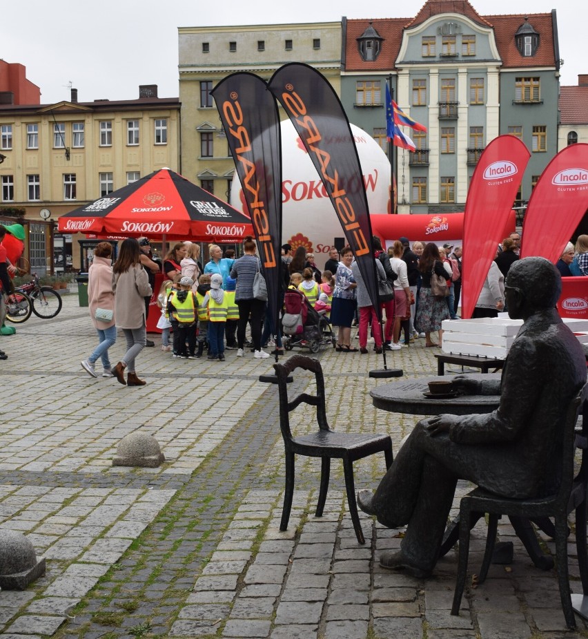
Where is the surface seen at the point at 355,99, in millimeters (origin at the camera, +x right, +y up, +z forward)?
(3990, 14223, 59188)

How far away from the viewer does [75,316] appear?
24.0m

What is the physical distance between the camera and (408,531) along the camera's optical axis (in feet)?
14.8

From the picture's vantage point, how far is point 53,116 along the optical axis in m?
63.2

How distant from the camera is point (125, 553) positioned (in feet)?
16.5

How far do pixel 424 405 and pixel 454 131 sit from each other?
183 feet

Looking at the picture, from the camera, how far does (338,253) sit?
75.4 feet

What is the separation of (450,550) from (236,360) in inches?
390

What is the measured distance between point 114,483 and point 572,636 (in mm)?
3712

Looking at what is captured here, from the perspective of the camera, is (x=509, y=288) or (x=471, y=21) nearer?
(x=509, y=288)

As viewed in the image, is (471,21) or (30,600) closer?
(30,600)

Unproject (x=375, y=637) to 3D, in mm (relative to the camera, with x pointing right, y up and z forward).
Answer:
(340, -1320, 3809)

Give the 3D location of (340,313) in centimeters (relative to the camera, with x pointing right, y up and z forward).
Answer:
(82, 11, 1608)

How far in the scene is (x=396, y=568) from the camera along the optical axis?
4.61m

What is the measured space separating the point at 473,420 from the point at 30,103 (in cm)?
7378

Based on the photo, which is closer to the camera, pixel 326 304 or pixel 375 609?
pixel 375 609

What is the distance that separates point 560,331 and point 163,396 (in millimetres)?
7431

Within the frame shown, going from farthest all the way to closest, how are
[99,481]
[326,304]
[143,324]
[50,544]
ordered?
[326,304], [143,324], [99,481], [50,544]

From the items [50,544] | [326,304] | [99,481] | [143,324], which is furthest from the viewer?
[326,304]

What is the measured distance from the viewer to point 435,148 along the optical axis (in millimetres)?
58312

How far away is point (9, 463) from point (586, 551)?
4695 mm

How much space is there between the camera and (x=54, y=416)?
931 centimetres

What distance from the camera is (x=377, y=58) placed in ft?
196
